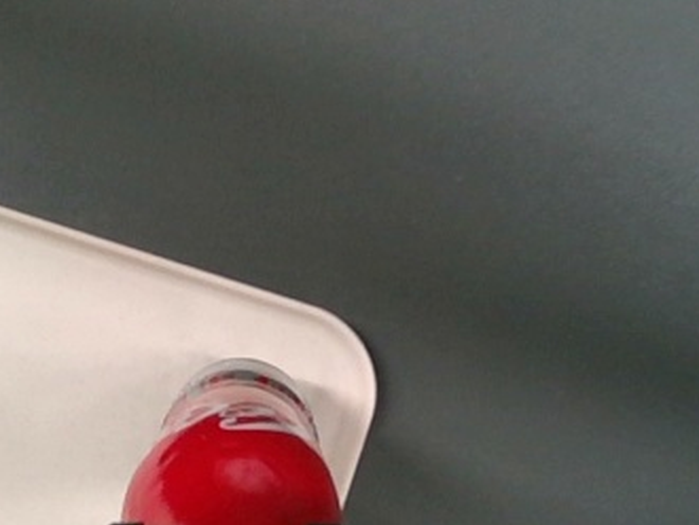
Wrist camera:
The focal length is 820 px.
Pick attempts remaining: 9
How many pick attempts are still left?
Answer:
There are 9 pick attempts left.
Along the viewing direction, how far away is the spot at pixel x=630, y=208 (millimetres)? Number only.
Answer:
338
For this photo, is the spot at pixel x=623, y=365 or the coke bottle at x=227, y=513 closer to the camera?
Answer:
coke bottle at x=227, y=513
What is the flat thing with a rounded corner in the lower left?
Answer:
A cream-white tray
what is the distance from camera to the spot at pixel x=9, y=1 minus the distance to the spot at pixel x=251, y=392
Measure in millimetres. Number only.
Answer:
113
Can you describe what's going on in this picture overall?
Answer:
The photo looks at a dark grey surface with the rounded corner of a cream-white tray on the left. Near the bottom edge, over the tray, is a rounded, shiny red object with white markings and a clear part, which looks like a bottle. The rest of the view is empty.
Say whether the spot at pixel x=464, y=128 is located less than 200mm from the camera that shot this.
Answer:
no
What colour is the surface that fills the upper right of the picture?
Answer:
It is dark grey.
